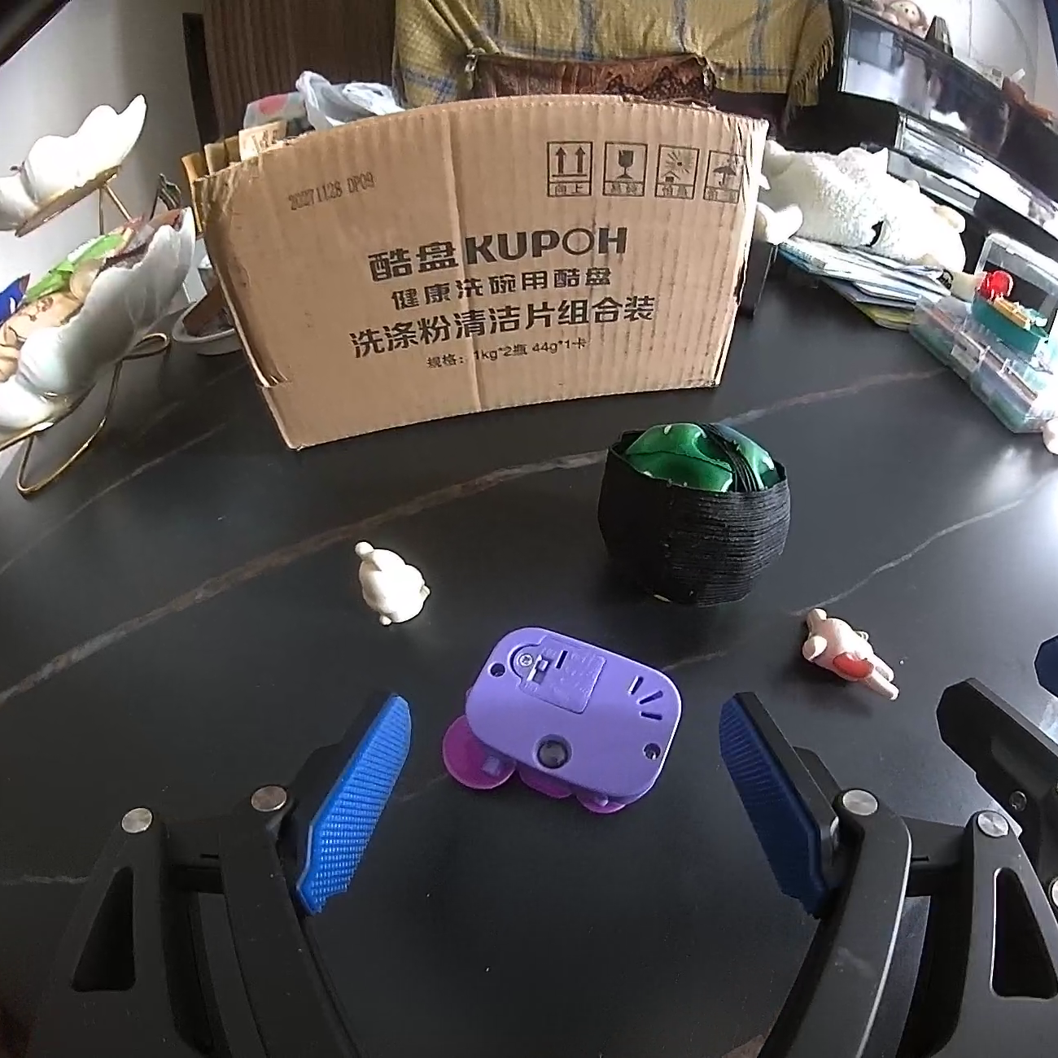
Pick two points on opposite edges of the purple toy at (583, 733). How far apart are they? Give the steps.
Actual size: about 5.5 cm
Opposite edges: (467, 694), (663, 761)
Size in the image = sqrt((663 - 467)^2 + (761 - 694)^2) = 207 px
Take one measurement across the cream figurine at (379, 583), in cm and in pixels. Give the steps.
Actual size: about 2.0 cm
Opposite edges: (361, 593), (413, 566)
Size in the image = sqrt((413 - 361)^2 + (593 - 566)^2) = 59 px
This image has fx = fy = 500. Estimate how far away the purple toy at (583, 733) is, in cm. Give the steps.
Distance = focal length * actual size / size in the image = 500 * 5.5 / 207 = 13.3 cm
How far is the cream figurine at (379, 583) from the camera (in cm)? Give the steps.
Distance = focal length * actual size / size in the image = 500 * 2.0 / 59 = 16.9 cm
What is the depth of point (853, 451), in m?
0.229
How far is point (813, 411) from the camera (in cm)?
24.8
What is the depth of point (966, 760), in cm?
8.8
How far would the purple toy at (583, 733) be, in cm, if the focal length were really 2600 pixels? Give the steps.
Distance = focal length * actual size / size in the image = 2600 * 5.5 / 207 = 69.1 cm
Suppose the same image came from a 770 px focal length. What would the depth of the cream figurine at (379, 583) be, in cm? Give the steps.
Distance = focal length * actual size / size in the image = 770 * 2.0 / 59 = 26.1 cm
